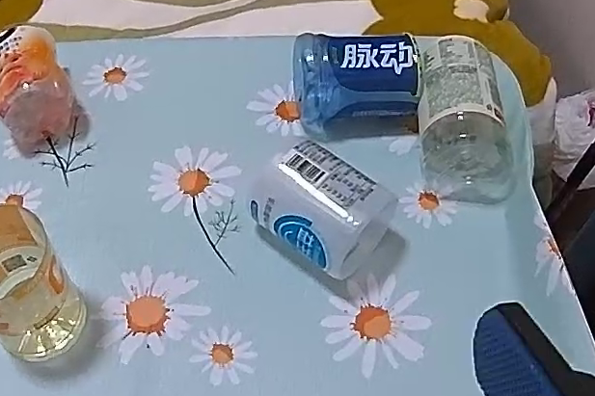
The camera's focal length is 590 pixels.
Which side of the image centre is crowded by the cup, left or right?
left
Would pulling the blue bottle at <345, 78> toward the cup mean dragging it to the left in the image?
yes
